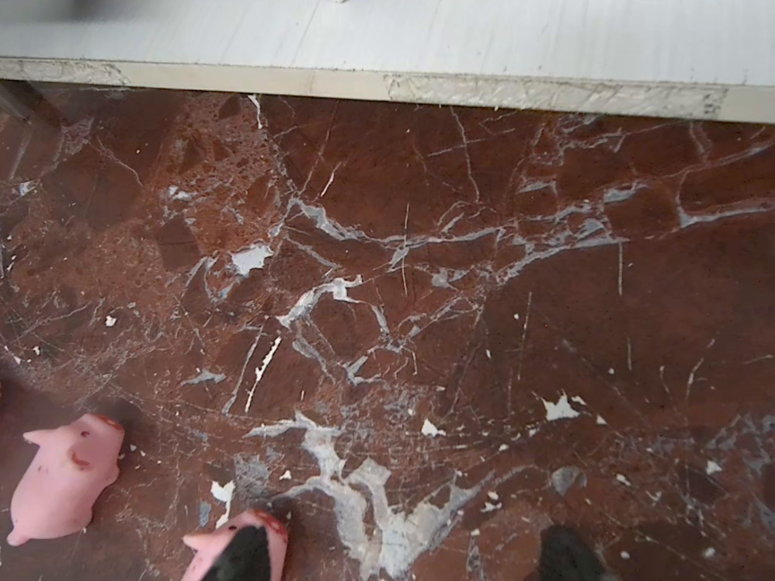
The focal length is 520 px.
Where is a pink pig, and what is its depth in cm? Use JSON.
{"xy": [72, 468], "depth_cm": 20.8}
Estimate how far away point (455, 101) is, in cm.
20.5
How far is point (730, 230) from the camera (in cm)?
21.1
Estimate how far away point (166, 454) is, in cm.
22.9
